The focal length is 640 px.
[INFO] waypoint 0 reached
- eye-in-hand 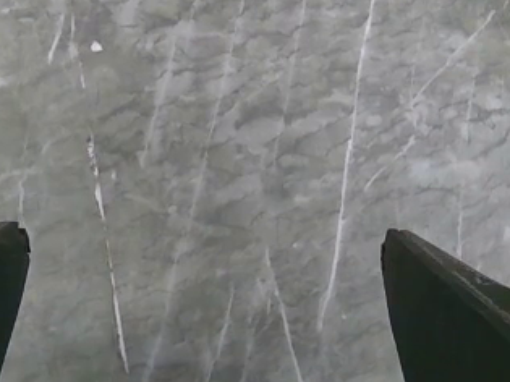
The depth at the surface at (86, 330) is 276 mm.
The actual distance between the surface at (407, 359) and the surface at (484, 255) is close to 255 mm.
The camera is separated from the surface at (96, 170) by 286 mm.
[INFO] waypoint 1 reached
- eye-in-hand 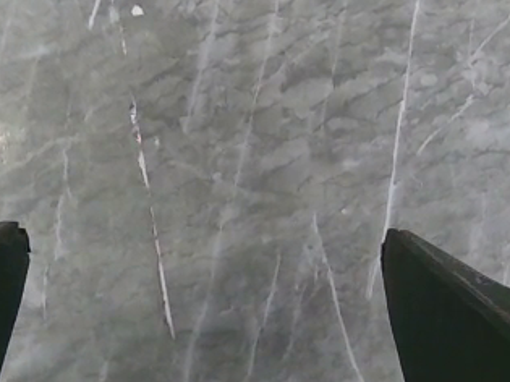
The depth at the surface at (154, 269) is 283 mm.
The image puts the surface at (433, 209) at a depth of 326 mm.
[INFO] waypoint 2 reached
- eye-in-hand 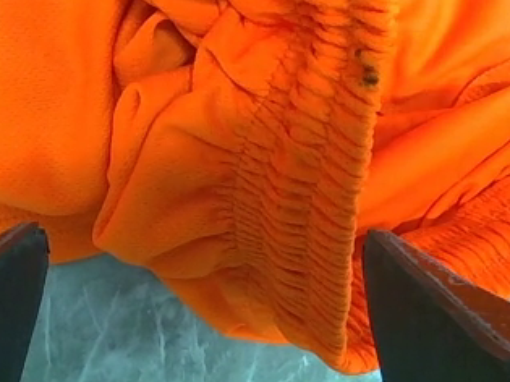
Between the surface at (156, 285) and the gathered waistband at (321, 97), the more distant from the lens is the surface at (156, 285).
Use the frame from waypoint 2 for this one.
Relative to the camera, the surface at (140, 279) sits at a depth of 237 mm.
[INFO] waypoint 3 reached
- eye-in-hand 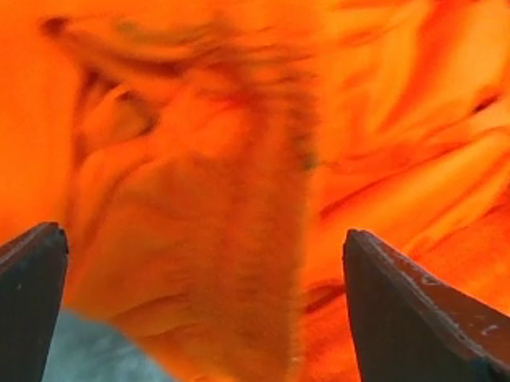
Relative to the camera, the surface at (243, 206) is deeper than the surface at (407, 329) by 79 mm.
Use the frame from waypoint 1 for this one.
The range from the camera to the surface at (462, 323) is 101 mm.
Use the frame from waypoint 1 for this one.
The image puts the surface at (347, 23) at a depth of 318 mm.
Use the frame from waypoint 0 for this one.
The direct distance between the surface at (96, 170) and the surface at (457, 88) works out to 215 mm.
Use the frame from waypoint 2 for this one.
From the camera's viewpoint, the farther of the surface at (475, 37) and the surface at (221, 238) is the surface at (475, 37).
